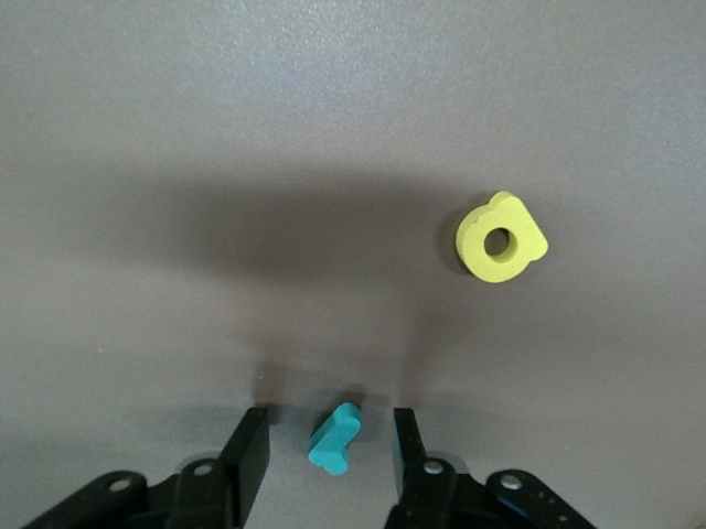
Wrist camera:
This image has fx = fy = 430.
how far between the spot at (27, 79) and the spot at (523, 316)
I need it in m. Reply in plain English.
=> distance from the spot at (27, 79) to the spot at (523, 316) is roughly 0.167 meters
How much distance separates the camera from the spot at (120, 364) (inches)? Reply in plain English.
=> The spot at (120, 364) lies at roughly 5.7 inches from the camera.
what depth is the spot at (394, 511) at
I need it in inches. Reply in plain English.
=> Relative to the camera, the spot at (394, 511) sits at a depth of 3.6 inches.
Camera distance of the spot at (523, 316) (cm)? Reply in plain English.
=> The depth of the spot at (523, 316) is 15.1 centimeters.
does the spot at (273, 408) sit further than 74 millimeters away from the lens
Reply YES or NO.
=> YES
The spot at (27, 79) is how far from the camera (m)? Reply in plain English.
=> The range from the camera to the spot at (27, 79) is 0.115 meters.
